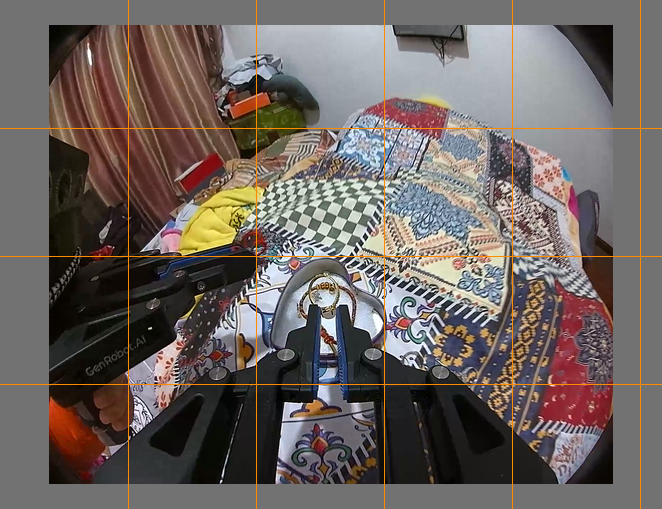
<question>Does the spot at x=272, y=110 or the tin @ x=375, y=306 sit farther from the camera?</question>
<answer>spot at x=272, y=110</answer>
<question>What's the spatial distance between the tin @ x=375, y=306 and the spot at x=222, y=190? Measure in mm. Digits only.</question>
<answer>824</answer>
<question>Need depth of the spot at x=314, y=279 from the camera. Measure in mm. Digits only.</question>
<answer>211</answer>
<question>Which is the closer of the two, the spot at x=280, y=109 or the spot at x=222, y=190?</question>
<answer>spot at x=222, y=190</answer>
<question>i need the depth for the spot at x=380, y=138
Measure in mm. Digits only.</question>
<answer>500</answer>
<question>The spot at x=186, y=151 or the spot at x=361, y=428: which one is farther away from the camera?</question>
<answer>spot at x=186, y=151</answer>
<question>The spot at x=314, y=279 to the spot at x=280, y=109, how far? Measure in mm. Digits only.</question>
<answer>1584</answer>
